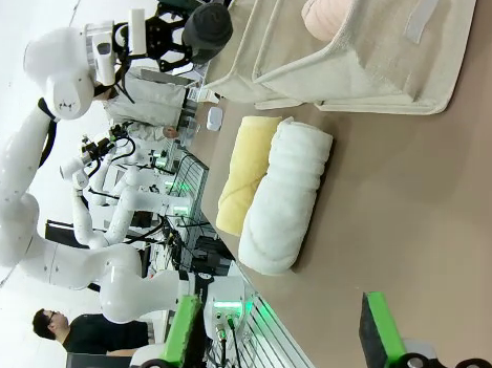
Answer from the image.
Length of the white towel at pixel [281, 208]?

8.0 in

How far back from the lens is the yellow towel at pixel [249, 165]?

25.5 in

How wide does the hand have to open to take the white towel at pixel [281, 208]?

3.0 in

Depth reading at the white towel at pixel [281, 208]?

19.4 in

